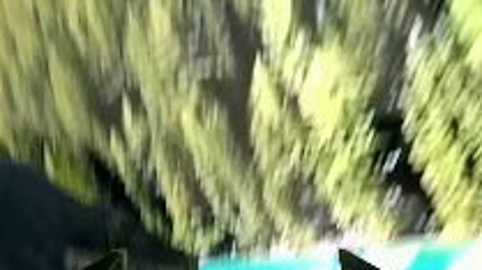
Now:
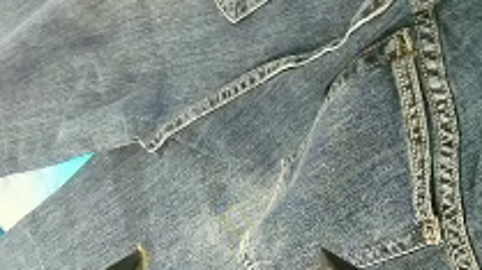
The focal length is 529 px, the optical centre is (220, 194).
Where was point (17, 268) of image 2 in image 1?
out of view
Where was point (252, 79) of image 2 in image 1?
out of view
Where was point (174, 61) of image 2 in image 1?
out of view
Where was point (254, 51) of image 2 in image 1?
out of view
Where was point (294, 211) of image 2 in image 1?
out of view
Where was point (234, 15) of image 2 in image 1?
out of view
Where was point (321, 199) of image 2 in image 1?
out of view
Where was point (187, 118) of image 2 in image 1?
out of view
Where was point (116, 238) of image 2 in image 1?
out of view
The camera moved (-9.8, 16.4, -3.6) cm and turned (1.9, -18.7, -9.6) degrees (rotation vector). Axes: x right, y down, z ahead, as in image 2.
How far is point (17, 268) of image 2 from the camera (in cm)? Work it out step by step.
In image 1: out of view, so can't triangulate
Depth by eye ~ 72.6 cm
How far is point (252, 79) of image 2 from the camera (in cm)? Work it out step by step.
In image 1: out of view, so can't triangulate
Depth by eye ~ 41.9 cm
